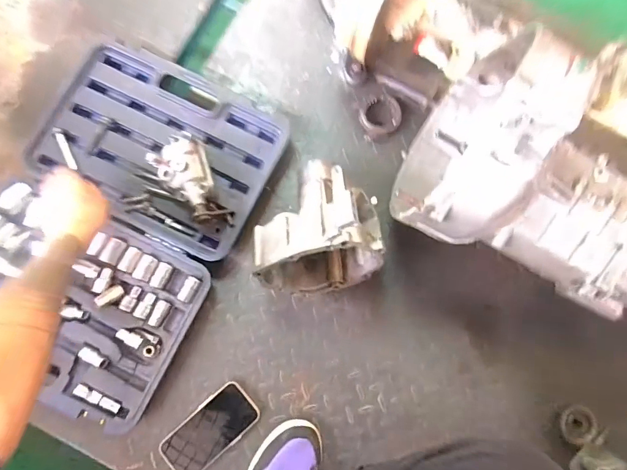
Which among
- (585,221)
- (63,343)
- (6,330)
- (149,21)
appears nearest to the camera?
(6,330)

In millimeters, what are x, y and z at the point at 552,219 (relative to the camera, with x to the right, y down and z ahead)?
(316, -21, 530)

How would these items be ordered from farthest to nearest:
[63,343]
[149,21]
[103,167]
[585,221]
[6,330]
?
[149,21], [103,167], [63,343], [585,221], [6,330]

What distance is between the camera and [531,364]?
65.3cm

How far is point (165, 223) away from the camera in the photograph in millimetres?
645

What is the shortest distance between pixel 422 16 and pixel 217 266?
0.50m

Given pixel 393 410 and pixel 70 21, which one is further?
pixel 70 21

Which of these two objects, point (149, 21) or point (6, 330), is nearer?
point (6, 330)

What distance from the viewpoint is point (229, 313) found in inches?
25.91

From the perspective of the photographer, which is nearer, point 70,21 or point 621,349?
point 621,349

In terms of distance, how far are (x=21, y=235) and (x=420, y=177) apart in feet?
2.15

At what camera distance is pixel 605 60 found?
0.54 metres

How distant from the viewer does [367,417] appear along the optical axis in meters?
0.64

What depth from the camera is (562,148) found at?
52.5cm

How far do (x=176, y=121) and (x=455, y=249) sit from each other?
52.4 centimetres

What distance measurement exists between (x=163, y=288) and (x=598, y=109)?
2.238ft

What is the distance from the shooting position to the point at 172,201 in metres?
0.65

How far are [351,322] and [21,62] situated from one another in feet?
2.53

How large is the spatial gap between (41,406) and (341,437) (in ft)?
1.45

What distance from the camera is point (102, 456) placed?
0.60 metres

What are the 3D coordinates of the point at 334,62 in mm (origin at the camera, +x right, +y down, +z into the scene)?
(39, -314, 733)

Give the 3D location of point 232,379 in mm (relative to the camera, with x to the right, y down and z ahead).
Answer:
(-129, 230, 639)

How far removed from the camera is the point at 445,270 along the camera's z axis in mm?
675
